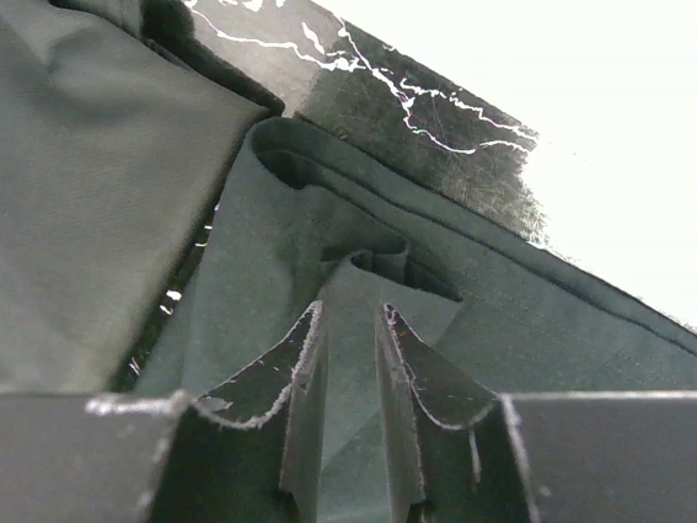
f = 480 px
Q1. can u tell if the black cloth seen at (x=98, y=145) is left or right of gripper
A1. left

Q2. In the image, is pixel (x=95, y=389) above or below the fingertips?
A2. below

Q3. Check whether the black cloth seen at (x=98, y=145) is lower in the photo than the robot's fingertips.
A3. no

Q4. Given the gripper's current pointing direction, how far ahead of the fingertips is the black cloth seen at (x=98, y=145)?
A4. 7.3 centimeters

